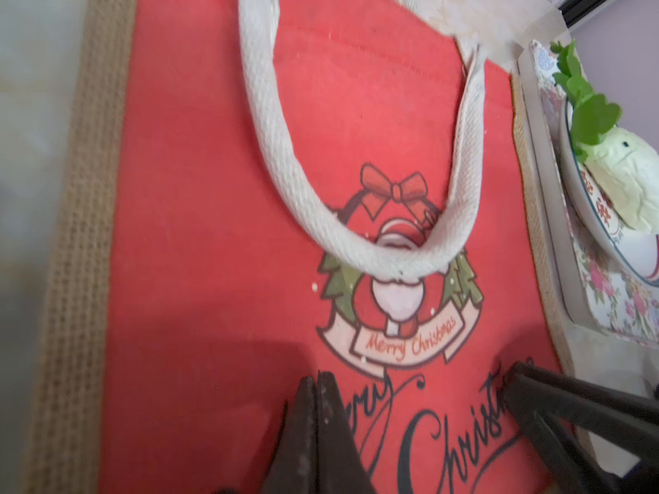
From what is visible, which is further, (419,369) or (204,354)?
(419,369)

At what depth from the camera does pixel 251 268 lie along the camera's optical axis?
100 mm

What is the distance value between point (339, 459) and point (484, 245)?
0.496 ft

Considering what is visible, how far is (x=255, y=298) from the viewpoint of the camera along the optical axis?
0.100 metres

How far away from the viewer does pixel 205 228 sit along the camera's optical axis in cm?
9.2

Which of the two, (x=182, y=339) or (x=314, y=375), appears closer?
(x=182, y=339)

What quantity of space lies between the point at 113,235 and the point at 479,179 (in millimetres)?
182

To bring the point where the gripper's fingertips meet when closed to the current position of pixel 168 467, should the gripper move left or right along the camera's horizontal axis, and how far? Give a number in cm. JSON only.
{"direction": "left", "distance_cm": 4.2}

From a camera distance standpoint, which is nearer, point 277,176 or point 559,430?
point 277,176

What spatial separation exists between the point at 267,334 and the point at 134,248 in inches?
2.03

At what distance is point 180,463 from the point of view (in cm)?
8.2

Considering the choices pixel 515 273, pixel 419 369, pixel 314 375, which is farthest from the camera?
pixel 515 273

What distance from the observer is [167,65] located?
9.4 centimetres

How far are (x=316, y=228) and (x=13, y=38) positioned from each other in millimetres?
117

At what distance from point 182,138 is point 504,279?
7.49 inches

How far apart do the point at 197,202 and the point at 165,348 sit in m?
0.045

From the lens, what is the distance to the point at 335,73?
0.438 feet

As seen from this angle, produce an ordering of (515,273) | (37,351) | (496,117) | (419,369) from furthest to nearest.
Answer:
(496,117), (515,273), (419,369), (37,351)

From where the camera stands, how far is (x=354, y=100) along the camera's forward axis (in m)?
0.137

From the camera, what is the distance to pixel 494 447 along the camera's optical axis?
0.494 feet

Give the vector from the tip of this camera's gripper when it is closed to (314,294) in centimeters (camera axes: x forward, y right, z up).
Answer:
(1.5, -0.1, 2.9)

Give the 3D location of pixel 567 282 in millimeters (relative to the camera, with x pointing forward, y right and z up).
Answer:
(241, 194, -27)

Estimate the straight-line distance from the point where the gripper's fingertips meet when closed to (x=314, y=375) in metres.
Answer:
0.011

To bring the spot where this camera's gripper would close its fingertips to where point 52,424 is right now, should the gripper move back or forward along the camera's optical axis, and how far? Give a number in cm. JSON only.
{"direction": "back", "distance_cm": 2.8}

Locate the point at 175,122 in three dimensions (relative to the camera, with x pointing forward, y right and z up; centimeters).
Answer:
(9.2, -5.4, 4.1)

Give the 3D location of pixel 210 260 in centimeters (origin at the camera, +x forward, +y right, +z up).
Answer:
(9.3, -4.1, -0.4)

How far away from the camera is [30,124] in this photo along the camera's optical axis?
8.0 centimetres
